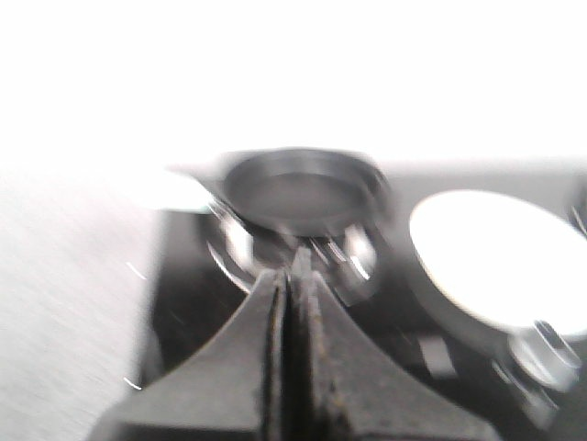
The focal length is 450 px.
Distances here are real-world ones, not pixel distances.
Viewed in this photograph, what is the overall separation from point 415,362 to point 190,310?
0.195 meters

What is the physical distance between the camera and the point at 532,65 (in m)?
0.706

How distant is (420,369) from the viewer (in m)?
0.357

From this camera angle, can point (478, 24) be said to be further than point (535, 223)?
Yes

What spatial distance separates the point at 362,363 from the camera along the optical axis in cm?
7.5

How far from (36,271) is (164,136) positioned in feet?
0.998

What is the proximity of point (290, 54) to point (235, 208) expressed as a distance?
0.339m

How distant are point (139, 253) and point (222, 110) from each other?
0.287 meters

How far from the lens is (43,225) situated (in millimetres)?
499

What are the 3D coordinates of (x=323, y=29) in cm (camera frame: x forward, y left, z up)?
(63.3, -4.1, 23.8)

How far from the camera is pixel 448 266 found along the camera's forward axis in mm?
458

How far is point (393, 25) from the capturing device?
2.108 ft

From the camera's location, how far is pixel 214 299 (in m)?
0.412

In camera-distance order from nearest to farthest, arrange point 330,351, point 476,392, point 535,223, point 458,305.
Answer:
point 330,351
point 476,392
point 458,305
point 535,223

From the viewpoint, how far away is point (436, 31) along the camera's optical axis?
656 millimetres

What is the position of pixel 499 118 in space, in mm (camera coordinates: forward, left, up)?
(749, -339, 135)

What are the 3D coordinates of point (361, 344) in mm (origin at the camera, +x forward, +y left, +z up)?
(83, -12, -26)

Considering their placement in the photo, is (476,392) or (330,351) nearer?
(330,351)

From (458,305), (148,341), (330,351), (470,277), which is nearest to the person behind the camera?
(330,351)

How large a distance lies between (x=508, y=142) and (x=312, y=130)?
0.343m

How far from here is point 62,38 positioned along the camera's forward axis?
1.944 feet

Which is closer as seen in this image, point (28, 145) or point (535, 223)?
point (535, 223)

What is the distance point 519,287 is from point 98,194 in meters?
0.487
